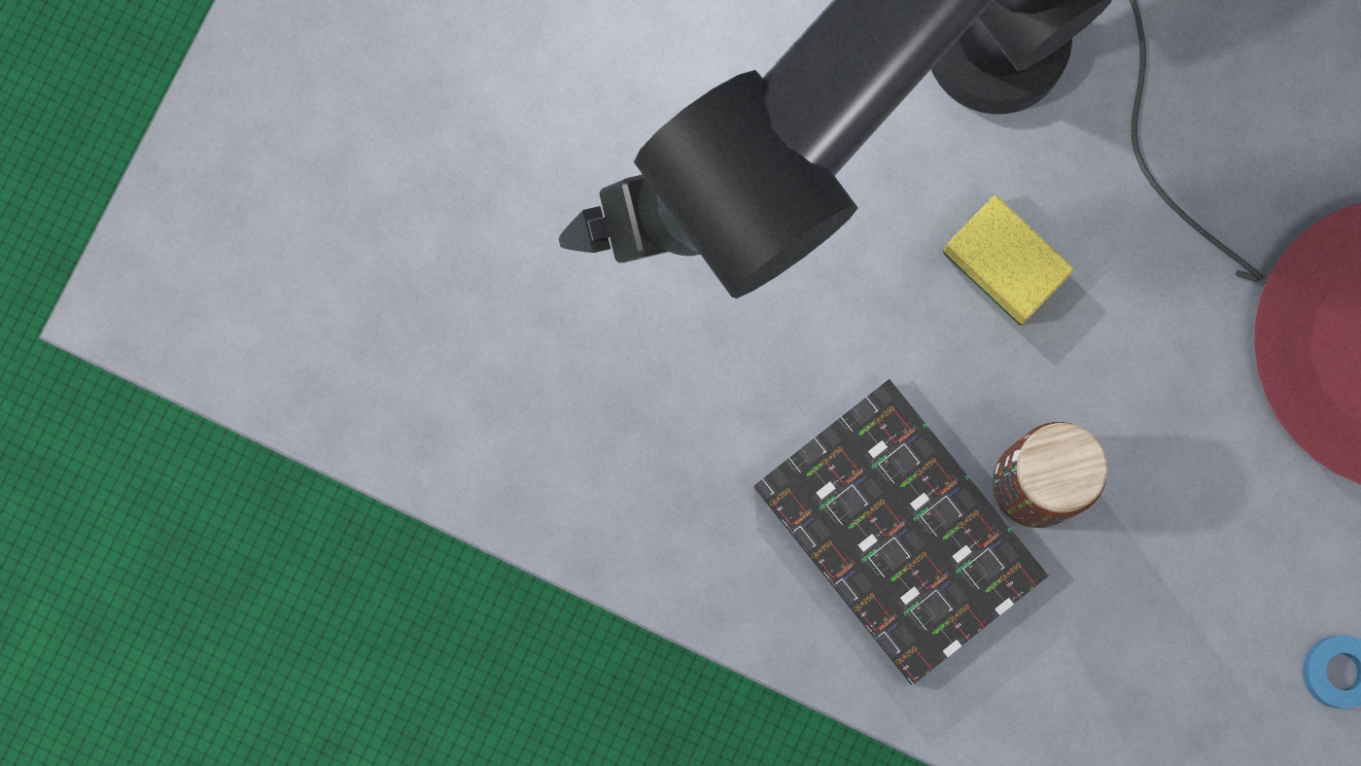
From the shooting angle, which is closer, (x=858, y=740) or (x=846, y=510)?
(x=846, y=510)

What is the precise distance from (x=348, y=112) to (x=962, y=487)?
2.088ft

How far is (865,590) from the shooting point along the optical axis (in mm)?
2024

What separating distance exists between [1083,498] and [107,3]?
166.2 cm

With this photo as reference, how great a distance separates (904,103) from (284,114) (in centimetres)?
55.3

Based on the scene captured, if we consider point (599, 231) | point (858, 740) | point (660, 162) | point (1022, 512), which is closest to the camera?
point (660, 162)

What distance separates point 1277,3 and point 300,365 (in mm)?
930

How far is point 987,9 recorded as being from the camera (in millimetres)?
1916

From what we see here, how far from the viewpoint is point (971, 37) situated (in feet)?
6.67

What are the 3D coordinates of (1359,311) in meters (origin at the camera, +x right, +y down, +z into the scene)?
(0.598, -0.063, 2.084)

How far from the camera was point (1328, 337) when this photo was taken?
2080 millimetres

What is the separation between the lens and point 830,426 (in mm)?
2043

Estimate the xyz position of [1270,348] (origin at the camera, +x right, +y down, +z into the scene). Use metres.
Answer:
(0.514, -0.030, 2.063)

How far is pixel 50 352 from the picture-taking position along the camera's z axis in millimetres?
2993

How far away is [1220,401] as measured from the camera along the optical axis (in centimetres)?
207.6

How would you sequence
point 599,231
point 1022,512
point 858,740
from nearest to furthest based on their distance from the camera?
point 599,231
point 1022,512
point 858,740

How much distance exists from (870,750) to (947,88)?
1.10 metres

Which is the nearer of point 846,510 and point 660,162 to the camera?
point 660,162

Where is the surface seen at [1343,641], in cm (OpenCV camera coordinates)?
(56.8, 22.1, 202.9)

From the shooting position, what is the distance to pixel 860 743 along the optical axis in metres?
2.93

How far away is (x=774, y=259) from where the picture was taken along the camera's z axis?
1.43 metres

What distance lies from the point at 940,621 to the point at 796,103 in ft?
2.35
